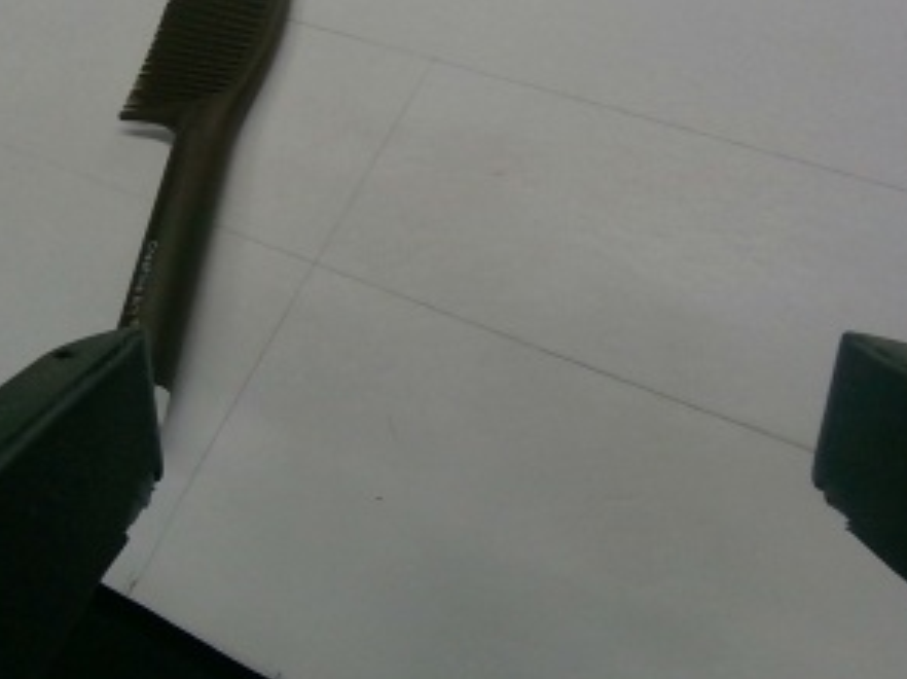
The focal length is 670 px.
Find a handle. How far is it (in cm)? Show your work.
Location: (165, 276)
Edge pixels: (147, 237), (201, 250)
Span in pixels = √((201 − 147)² + (250 − 237)²) = 56 px
Physical span ≈ 1.6 cm
Distance from the camera = focal length × physical span / span in pixels = 670 × 1.6 / 56 = 19.1 cm
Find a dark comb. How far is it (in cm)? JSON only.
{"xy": [229, 1], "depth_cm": 26.2}
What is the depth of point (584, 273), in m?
0.21
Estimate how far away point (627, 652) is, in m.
0.17
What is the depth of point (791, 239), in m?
0.20
